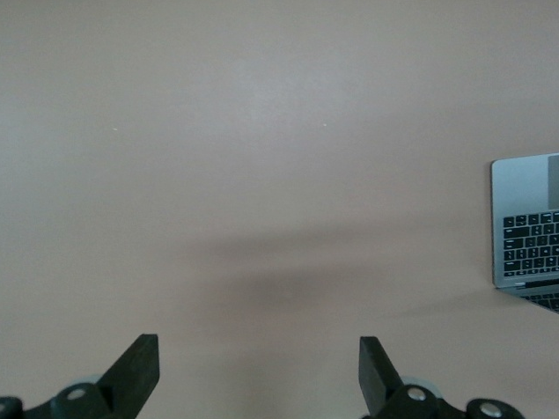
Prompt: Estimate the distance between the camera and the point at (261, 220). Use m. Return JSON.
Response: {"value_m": 0.56}

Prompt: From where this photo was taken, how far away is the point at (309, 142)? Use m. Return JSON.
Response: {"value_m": 0.53}

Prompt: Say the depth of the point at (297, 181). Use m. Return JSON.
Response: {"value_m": 0.54}

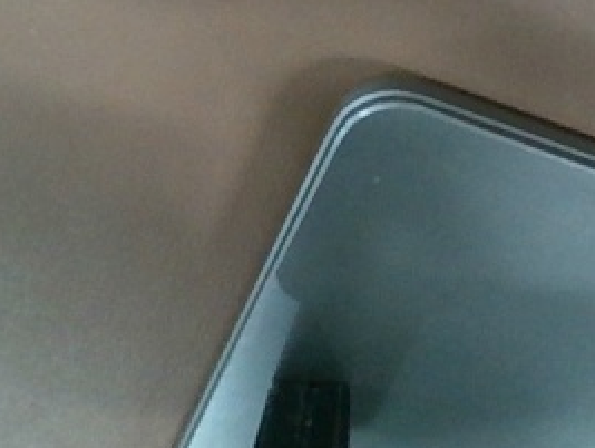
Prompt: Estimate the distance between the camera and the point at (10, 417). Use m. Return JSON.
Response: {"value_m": 0.18}

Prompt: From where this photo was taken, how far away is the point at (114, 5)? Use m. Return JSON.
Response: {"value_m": 0.13}

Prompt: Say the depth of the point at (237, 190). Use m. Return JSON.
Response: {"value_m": 0.15}

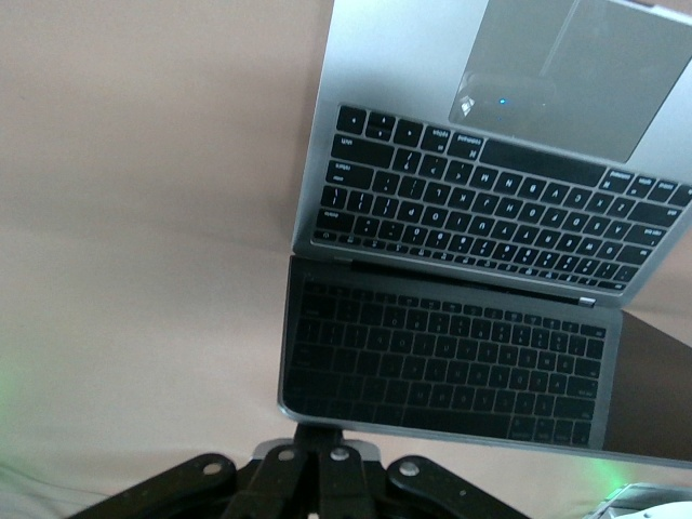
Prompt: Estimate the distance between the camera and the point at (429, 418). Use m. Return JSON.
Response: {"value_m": 0.25}

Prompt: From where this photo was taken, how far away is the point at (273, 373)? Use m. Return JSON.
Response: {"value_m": 0.41}

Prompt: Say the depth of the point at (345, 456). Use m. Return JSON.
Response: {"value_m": 0.12}

